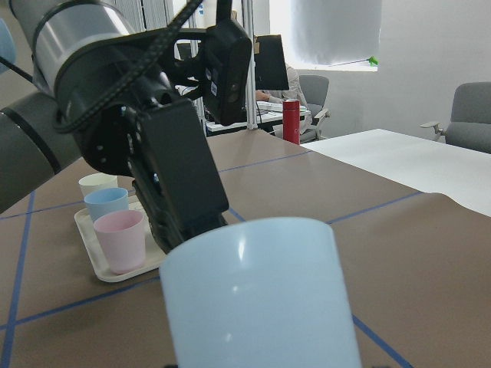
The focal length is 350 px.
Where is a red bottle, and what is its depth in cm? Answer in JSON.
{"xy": [290, 105], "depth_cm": 132.2}
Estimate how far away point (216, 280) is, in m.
0.13
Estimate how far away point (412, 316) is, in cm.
44.7
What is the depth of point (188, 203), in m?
0.19
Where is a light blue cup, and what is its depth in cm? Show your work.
Position in the image: (106, 201)
Endpoints: (88, 208), (127, 194)
Size in the image = √((127 − 88)² + (208 − 194)²) = 41 px
Real size ≈ 7.3 cm
Distance from the camera = focal length × real size ÷ size in the image = 350 × 7.3 ÷ 41 = 62.3 cm
